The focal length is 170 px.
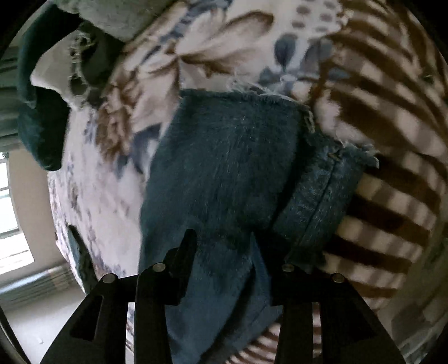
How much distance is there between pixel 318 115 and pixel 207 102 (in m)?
0.08

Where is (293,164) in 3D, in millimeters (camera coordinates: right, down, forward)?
(40, -15, 92)

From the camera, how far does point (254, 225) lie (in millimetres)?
106

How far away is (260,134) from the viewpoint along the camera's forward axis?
9.7 centimetres

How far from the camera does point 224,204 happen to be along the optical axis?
11.4cm

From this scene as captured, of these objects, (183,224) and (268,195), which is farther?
(183,224)

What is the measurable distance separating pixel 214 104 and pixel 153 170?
0.08 meters

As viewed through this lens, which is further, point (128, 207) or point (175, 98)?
point (128, 207)

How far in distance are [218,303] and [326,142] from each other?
0.15m

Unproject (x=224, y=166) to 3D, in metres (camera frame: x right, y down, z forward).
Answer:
(0.001, -0.015, 0.110)

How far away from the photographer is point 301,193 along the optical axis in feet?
0.29

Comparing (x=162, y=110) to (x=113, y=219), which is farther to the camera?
(x=113, y=219)

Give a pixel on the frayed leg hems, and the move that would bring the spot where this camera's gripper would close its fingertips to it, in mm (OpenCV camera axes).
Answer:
[238, 157], offset (8, -57, -24)

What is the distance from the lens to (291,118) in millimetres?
87

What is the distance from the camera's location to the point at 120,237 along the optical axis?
0.23 m

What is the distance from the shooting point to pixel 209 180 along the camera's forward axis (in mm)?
117

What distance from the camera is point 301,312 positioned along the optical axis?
0.05m

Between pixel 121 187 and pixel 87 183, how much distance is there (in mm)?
174
